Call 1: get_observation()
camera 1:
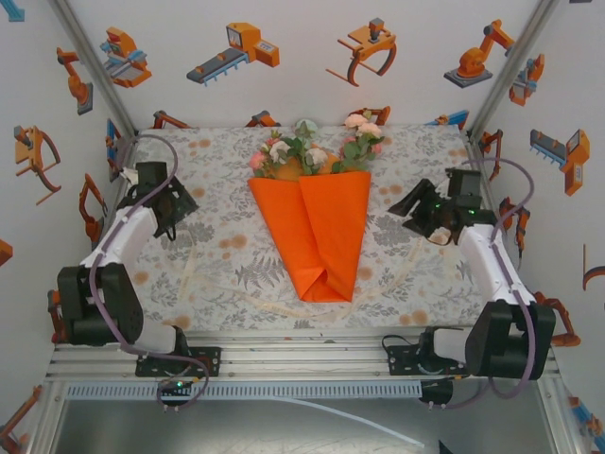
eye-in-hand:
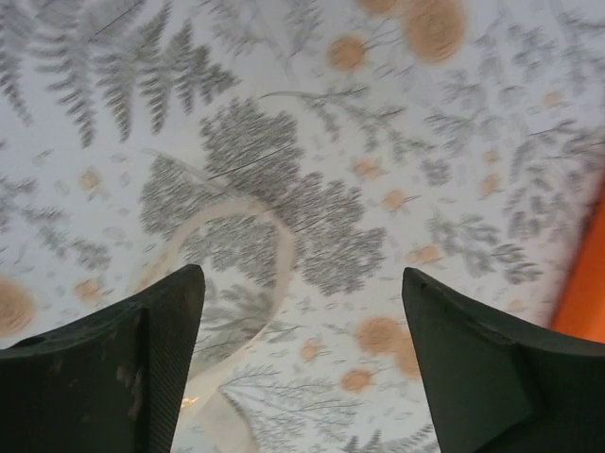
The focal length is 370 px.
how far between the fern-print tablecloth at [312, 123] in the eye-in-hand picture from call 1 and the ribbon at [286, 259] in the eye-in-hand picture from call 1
86 mm
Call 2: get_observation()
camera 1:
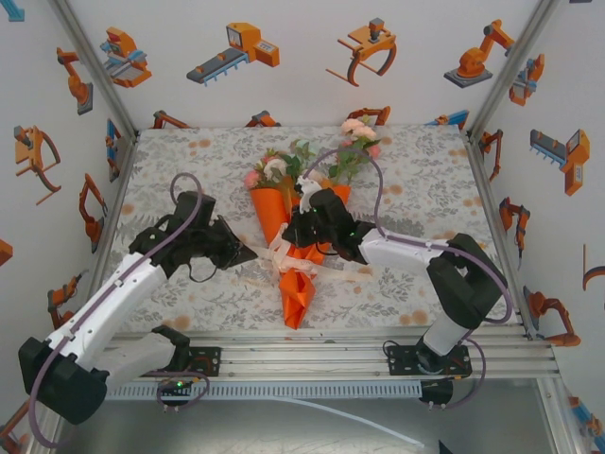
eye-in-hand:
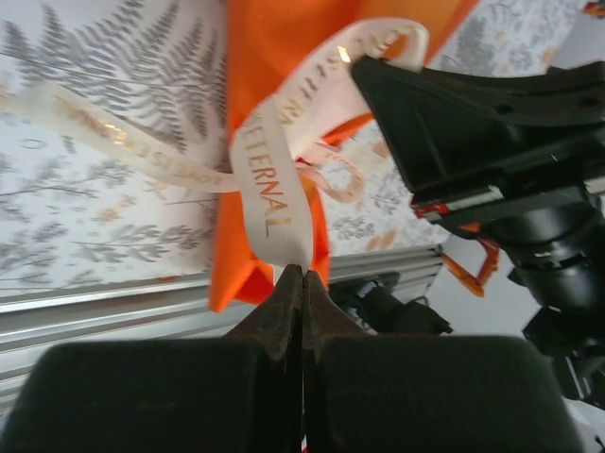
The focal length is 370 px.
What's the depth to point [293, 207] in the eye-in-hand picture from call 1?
230 mm
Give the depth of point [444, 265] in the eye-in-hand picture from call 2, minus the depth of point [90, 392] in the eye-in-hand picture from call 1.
769 mm
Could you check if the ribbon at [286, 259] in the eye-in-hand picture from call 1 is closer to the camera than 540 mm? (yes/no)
yes
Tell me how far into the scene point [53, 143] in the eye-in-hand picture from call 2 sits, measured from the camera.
215 mm
